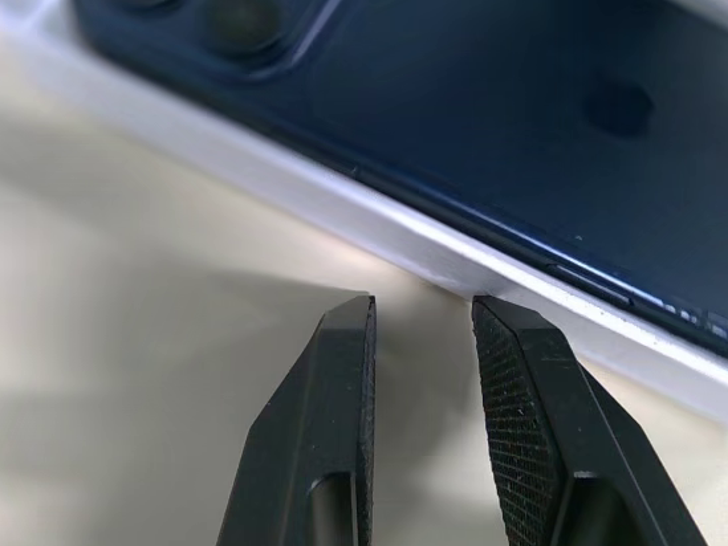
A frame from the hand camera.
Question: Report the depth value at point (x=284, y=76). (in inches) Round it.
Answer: It's about 3 in away.

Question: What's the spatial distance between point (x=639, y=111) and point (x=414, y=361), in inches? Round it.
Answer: Roughly 3 in in a straight line.

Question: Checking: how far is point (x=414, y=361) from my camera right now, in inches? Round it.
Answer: 4 in, roughly.

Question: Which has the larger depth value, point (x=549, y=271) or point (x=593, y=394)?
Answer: Probably point (x=549, y=271).

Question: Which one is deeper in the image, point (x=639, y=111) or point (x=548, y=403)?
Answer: Point (x=639, y=111) lies farther out.

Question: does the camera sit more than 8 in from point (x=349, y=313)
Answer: no

